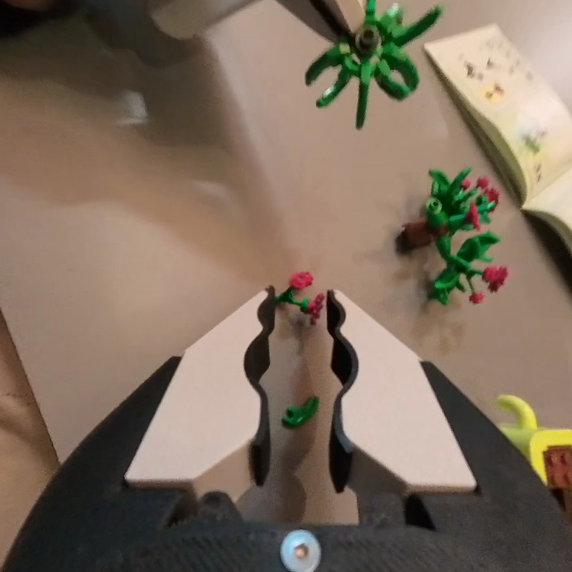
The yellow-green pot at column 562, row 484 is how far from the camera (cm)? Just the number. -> 13.3
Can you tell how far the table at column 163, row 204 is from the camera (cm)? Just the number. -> 15.4
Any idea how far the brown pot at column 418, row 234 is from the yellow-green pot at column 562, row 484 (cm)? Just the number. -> 13.5
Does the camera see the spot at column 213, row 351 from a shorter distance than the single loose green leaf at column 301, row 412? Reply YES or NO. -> YES
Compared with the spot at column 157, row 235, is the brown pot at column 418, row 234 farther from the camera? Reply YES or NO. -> YES
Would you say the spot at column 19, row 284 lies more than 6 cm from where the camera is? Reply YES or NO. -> YES
